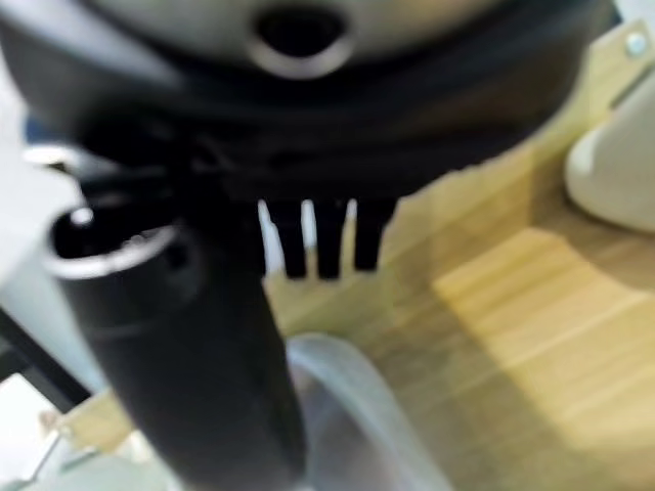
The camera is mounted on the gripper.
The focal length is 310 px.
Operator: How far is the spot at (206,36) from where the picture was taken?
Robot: Estimated at 4 centimetres.
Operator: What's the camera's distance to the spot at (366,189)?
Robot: Somewhere near 7 centimetres.
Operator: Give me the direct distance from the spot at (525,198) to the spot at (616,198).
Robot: 5 centimetres
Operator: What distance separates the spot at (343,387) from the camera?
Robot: The camera is 15 centimetres from the spot at (343,387).
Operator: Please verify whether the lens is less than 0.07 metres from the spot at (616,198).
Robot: No
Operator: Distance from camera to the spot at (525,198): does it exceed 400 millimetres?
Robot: No
